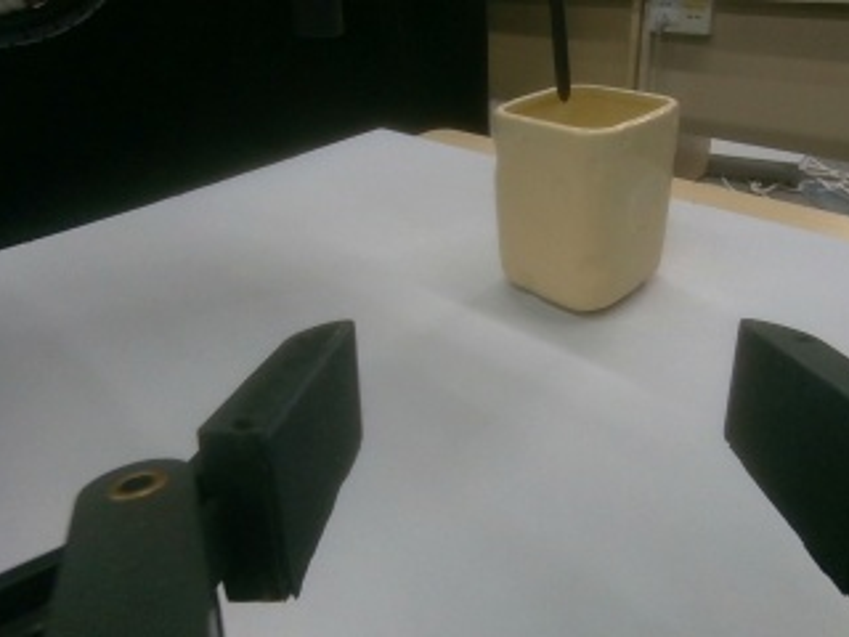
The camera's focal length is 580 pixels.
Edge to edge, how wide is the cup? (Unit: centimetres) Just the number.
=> 9.6
